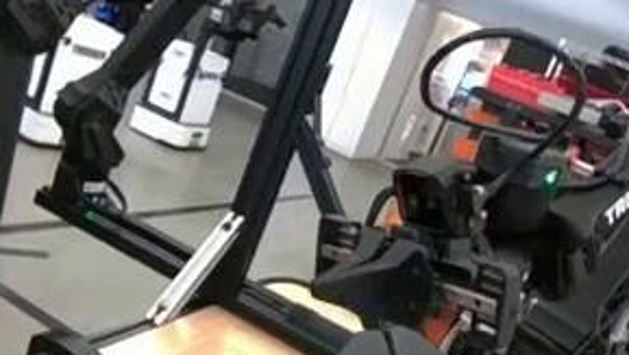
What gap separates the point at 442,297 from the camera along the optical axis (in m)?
0.474

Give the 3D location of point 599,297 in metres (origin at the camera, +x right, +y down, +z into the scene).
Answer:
(0.271, 0.114, 0.655)

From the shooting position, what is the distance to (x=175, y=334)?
0.684 metres

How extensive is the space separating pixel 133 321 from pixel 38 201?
0.308m

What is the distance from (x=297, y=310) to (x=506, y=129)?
353 millimetres

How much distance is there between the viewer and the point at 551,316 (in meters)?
0.659

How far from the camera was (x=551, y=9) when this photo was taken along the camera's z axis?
178.35 inches

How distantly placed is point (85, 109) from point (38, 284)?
1.787 metres

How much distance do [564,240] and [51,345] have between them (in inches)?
17.02

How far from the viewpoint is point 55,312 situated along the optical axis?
2271 mm

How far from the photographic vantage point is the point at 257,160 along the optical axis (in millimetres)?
754

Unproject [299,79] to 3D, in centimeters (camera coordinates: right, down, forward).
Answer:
(-1.6, -9.9, 73.2)

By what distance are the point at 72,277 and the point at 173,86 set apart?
2151mm

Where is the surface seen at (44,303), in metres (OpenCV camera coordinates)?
(-0.901, 0.423, 2.300)

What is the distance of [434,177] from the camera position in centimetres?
49.3

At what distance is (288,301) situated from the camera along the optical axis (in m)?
0.814

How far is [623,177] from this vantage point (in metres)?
0.610

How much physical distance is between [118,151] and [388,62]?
410.2 centimetres
